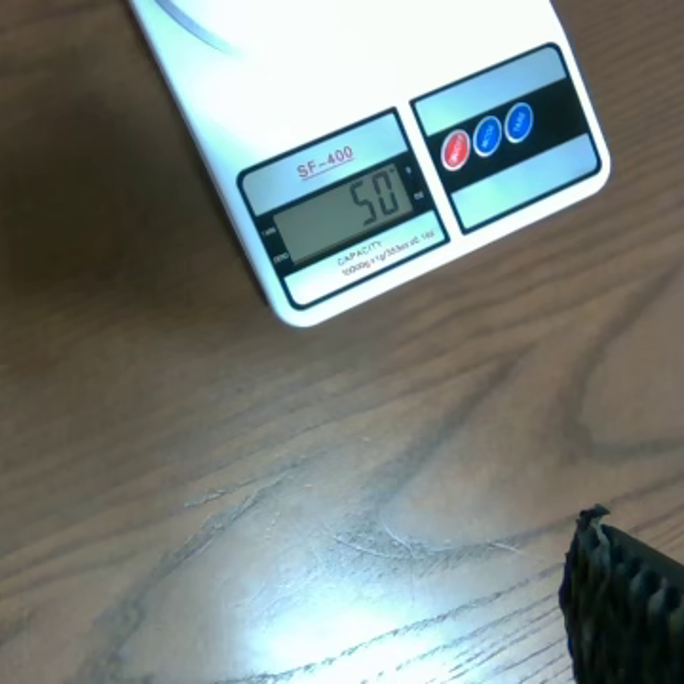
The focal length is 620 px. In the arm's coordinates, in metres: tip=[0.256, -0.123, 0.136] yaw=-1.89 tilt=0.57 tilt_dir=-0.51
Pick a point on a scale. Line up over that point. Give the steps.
Scale: pixel (392, 116)
Where the gripper would land: (233, 467)
Gap right in the picture: about 0.055 m
Gap up in the picture: about 0.132 m
Picture right, in the arm's axes = (cos(yaw), sin(yaw)) = (cos(-1.89), sin(-1.89)) = (-0.314, -0.949)
Picture up, in the arm's axes = (-sin(yaw), cos(yaw)) = (0.949, -0.314)
Move = gap right * picture right + gap up * picture up = 0.055 * (-0.314, -0.949) + 0.132 * (0.949, -0.314) = (0.108, -0.094) m
Target = tip + move = (0.256, -0.123) + (0.108, -0.094) = (0.364, -0.217) m
Distance to move = sqrt(0.108^2 + (-0.094)^2) = 0.143 m
Already lined up (within 0.02 m)? 0.143 >= 0.02, so no
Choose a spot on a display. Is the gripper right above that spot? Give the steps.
Display: pixel (361, 206)
Where the gripper would land: (233, 467)
Gap right in the picture: about 0.045 m
Gap up in the picture: about 0.098 m
Picture right, in the arm's axes = (cos(yaw), sin(yaw)) = (cos(-1.89), sin(-1.89)) = (-0.314, -0.949)
Picture up, in the arm's axes = (-sin(yaw), cos(yaw)) = (0.949, -0.314)
Move = gap right * picture right + gap up * picture up = 0.045 * (-0.314, -0.949) + 0.098 * (0.949, -0.314) = (0.079, -0.073) m
Target = tip + move = (0.256, -0.123) + (0.079, -0.073) = (0.335, -0.196) m
Distance to move = sqrt(0.079^2 + (-0.073)^2) = 0.108 m
Lined up (within 0.02 m)? 0.108 >= 0.02, so no
